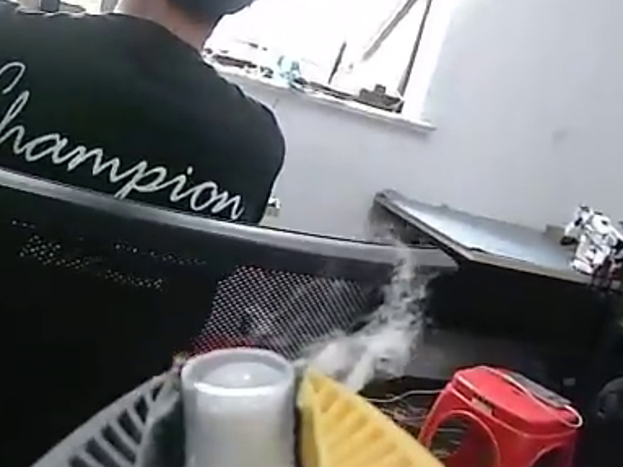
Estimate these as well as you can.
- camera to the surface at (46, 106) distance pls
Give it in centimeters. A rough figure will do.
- 65cm
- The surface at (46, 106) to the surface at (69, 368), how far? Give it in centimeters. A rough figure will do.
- 24cm
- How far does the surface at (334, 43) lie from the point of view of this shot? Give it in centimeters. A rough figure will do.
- 198cm
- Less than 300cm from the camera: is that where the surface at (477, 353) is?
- yes
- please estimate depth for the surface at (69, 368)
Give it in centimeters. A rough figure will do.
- 56cm
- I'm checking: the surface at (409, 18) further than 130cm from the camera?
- yes
